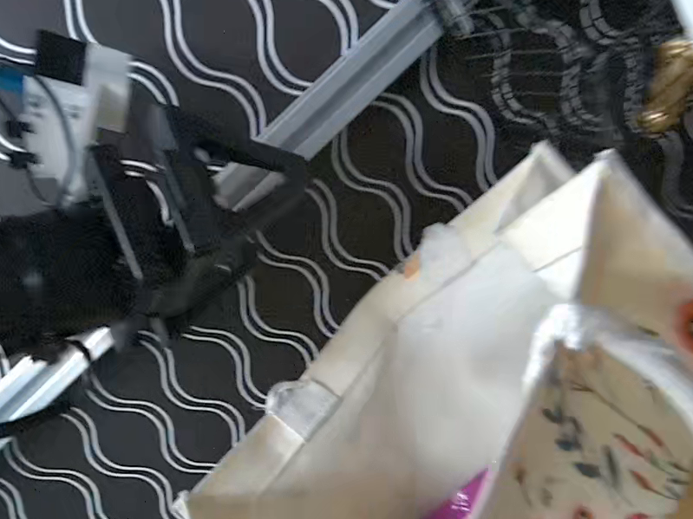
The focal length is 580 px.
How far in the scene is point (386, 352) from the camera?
0.393 meters

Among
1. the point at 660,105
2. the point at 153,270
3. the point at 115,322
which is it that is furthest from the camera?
the point at 660,105

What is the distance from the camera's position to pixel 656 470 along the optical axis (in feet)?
0.833

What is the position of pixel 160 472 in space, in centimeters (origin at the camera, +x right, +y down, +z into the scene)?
(-15.4, 16.7, 46.8)

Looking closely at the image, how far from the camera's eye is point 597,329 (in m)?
0.219

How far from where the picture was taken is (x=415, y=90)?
0.431 meters

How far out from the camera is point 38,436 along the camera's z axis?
43.9cm

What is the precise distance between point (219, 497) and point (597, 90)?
0.387 meters

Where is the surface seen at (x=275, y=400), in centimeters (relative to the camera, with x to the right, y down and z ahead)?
(-4.4, 8.4, 35.5)

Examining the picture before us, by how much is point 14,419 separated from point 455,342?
12.36 inches

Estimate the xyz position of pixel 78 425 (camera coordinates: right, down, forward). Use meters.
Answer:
(-0.208, 0.123, 0.444)

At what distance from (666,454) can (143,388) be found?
360mm

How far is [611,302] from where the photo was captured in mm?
265

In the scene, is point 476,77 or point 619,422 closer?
point 619,422

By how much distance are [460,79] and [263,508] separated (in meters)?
0.306

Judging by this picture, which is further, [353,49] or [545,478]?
[353,49]

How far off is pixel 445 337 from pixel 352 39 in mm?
198

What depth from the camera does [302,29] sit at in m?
0.405

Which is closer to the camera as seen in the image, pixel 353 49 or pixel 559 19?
pixel 353 49

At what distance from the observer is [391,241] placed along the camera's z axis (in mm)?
457

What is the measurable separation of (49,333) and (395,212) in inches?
10.41

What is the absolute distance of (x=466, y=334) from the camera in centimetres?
39.2

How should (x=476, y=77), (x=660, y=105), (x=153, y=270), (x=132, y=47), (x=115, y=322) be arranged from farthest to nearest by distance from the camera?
(x=476, y=77) → (x=132, y=47) → (x=660, y=105) → (x=115, y=322) → (x=153, y=270)
